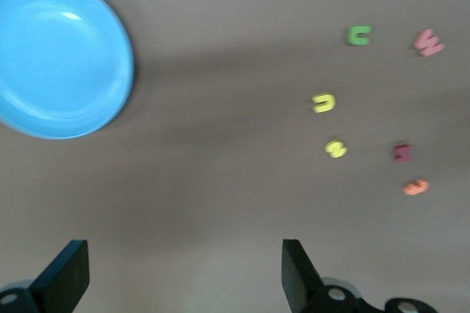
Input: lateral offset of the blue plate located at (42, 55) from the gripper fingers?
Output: 19.0 cm left
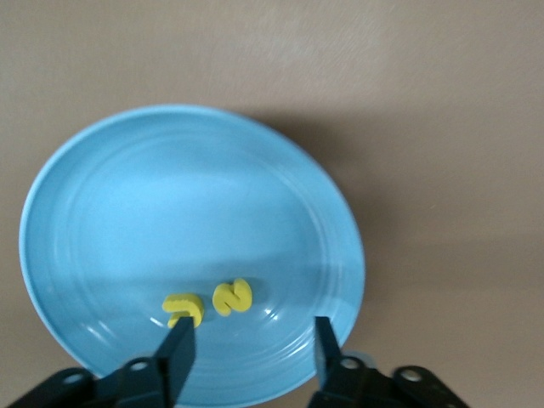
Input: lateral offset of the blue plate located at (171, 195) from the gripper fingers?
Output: 4.9 cm left
